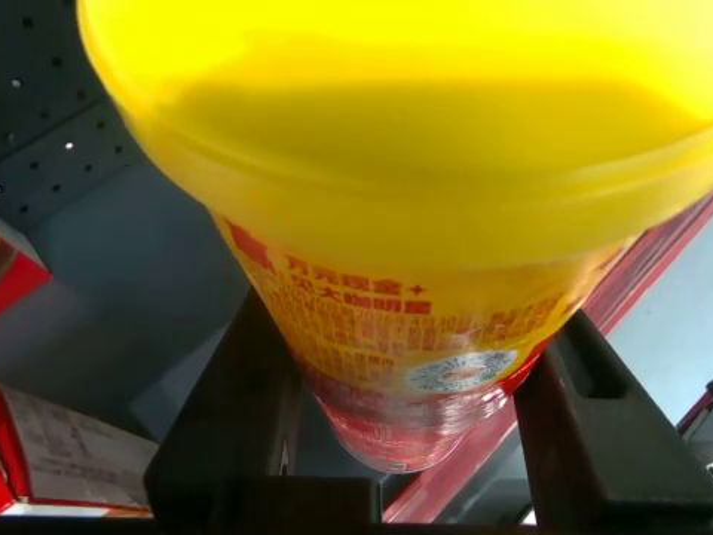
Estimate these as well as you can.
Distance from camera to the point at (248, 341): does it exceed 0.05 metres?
yes
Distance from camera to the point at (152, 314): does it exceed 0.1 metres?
yes
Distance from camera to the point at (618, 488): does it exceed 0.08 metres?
no
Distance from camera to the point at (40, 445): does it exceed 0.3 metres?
no
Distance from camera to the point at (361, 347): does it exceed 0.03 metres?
yes
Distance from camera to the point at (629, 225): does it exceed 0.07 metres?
no
